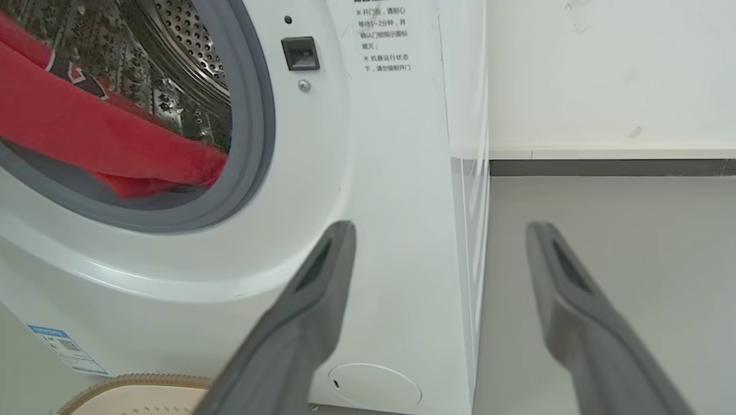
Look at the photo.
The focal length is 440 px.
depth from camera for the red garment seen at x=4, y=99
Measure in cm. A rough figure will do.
33 cm

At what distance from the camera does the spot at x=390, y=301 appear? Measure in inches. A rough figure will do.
16 in

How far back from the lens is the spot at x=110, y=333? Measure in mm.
602 mm

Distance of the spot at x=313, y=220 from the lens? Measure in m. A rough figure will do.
0.40 m

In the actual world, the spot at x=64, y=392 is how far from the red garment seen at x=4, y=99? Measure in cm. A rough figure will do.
59 cm

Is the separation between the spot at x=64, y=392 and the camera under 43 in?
Yes

